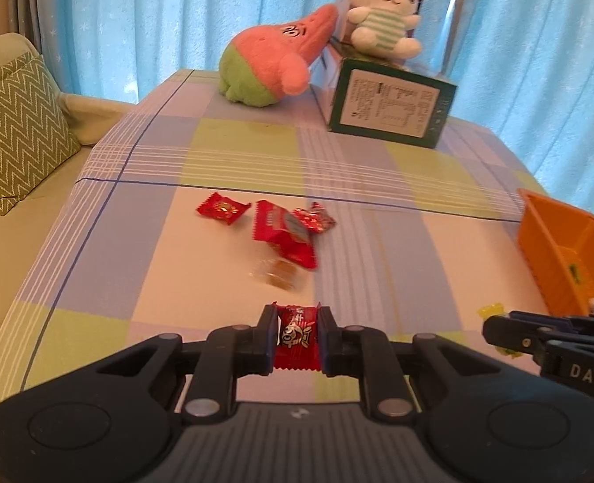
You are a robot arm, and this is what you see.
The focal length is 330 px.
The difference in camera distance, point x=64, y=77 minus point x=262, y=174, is fifty-five centimetres.
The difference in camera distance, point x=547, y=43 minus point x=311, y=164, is thirteen centimetres.
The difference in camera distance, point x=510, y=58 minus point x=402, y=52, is nineteen centimetres.
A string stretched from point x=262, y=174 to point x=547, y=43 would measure eighty-five centimetres.
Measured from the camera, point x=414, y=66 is forty-eight centimetres away.
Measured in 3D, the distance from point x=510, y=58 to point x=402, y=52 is forty-seven centimetres.
